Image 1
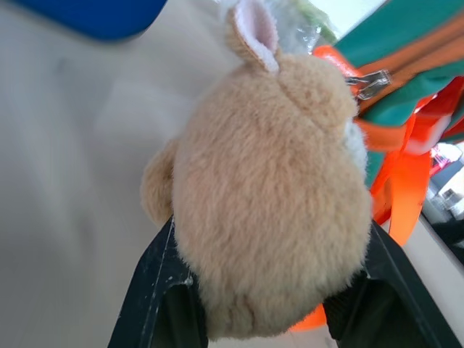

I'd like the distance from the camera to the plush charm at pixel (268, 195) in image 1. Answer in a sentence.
Its depth is about 0.058 meters.
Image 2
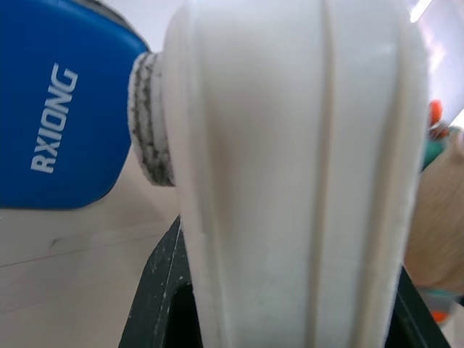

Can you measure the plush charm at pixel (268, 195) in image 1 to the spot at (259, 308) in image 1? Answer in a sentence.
My estimate is 0.025 meters.
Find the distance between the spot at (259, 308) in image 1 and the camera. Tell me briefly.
0.061 meters or so.
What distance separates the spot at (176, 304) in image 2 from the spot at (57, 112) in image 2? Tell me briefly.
Approximately 0.219 meters.
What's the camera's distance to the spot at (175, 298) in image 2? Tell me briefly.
Depth: 0.060 meters.
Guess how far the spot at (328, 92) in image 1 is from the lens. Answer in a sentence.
It's about 0.069 meters away.
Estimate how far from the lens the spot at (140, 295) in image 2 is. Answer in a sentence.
The depth is 0.061 meters.
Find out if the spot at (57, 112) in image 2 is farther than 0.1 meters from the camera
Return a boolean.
True
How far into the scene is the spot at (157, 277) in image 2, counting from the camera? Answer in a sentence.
It's about 0.063 meters away.
